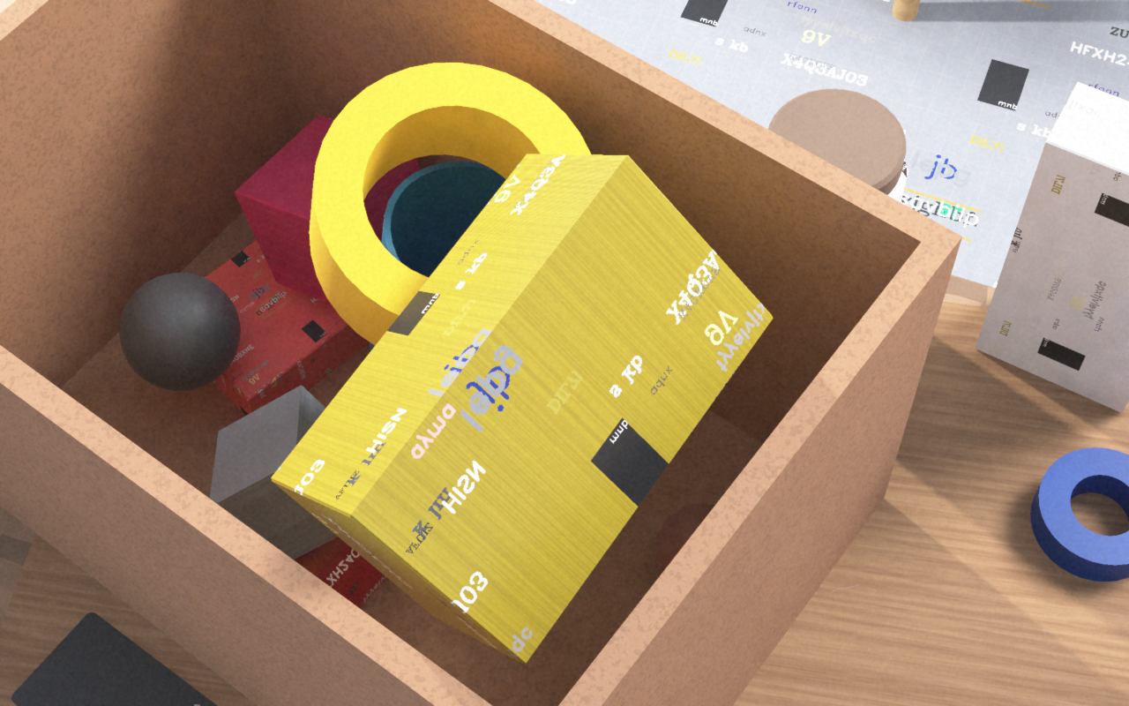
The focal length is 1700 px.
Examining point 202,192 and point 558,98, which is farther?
point 202,192

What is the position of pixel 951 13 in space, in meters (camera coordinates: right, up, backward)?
(0.437, 0.383, -1.923)

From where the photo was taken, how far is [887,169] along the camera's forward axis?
74.7 centimetres

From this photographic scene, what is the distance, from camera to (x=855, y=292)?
692mm

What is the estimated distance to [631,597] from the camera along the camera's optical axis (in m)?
0.80

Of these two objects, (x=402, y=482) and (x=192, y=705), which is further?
(x=192, y=705)

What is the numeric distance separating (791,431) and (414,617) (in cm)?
26.8

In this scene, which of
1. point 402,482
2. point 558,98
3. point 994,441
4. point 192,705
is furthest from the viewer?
point 994,441

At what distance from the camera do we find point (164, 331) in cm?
78.8

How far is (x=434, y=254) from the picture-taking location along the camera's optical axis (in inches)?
31.19

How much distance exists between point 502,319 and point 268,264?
0.31m

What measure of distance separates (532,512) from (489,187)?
0.726 feet

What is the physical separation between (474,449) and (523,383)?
0.03 m

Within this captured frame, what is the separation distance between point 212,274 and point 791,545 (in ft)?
1.14

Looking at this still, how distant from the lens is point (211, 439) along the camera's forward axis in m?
0.85

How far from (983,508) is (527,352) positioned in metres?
0.33

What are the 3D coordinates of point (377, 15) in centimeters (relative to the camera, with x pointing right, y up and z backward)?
(-8.5, 15.4, -77.6)

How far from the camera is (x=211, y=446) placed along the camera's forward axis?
848 mm

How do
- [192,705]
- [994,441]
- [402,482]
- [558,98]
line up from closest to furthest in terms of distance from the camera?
[402,482] → [558,98] → [192,705] → [994,441]

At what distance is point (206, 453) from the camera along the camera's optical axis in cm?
84.7

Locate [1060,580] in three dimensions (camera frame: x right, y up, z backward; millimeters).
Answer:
(234, -107, -802)

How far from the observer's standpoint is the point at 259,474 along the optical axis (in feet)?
2.32
